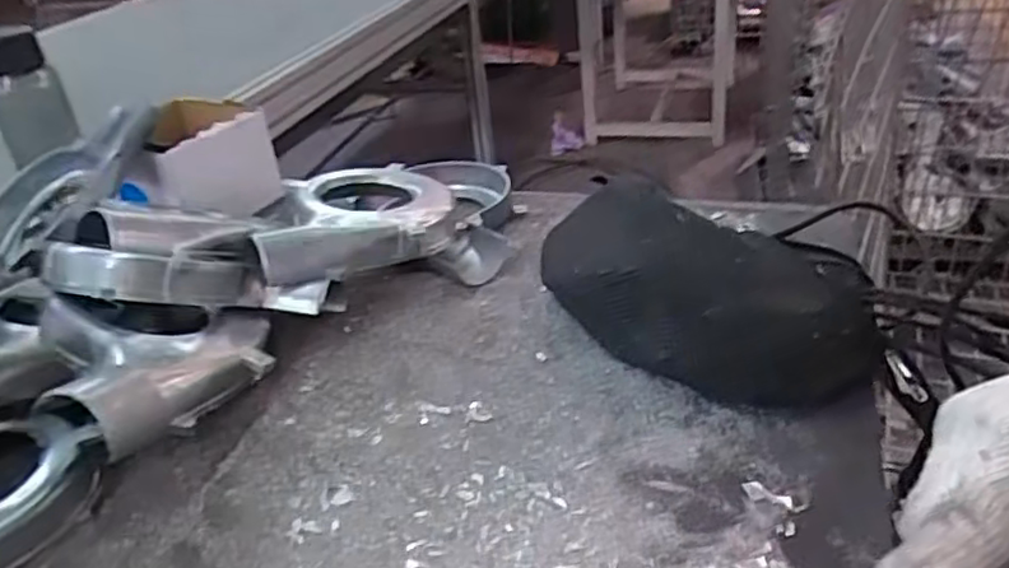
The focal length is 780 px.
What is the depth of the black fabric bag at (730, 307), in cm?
55.1
